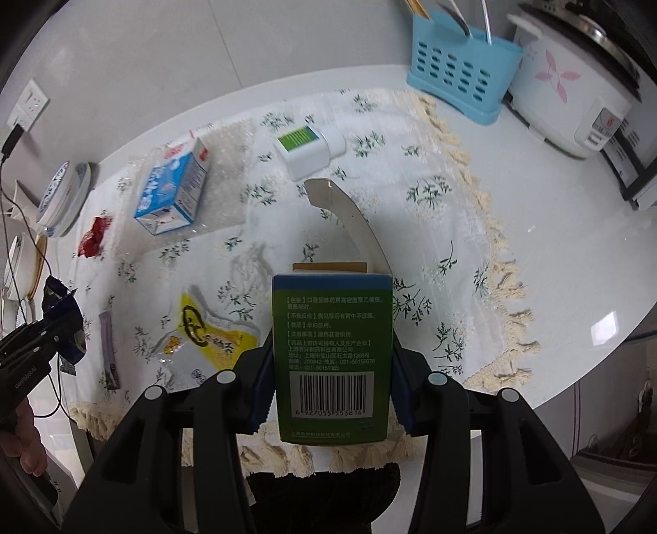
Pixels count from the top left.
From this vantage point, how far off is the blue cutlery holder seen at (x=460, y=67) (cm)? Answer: 22.7cm.
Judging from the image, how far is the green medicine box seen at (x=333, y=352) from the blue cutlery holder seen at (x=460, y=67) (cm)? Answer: 37.0cm.
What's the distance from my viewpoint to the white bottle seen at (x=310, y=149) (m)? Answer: 0.229m.
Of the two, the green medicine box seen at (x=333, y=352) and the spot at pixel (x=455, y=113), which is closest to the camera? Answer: The green medicine box seen at (x=333, y=352).
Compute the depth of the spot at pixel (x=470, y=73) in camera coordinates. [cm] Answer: 22.4cm.
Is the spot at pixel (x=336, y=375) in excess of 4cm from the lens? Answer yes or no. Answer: Yes.
